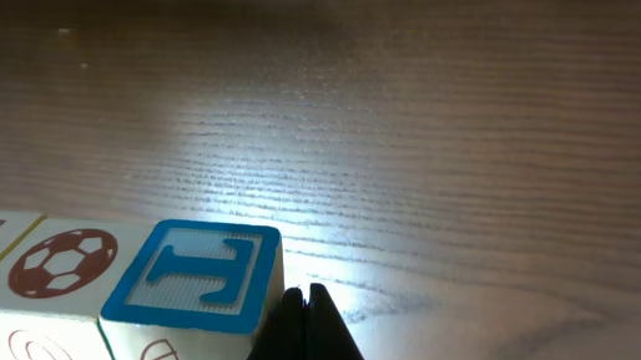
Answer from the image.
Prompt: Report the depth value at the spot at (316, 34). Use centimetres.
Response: 17.6 centimetres

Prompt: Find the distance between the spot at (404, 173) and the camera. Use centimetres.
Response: 19.3 centimetres

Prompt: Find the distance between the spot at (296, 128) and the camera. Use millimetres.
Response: 189 millimetres

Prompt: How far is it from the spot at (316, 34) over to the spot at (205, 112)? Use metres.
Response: 0.063 metres

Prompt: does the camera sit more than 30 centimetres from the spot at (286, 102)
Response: no

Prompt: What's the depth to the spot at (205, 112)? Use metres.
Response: 0.190 metres

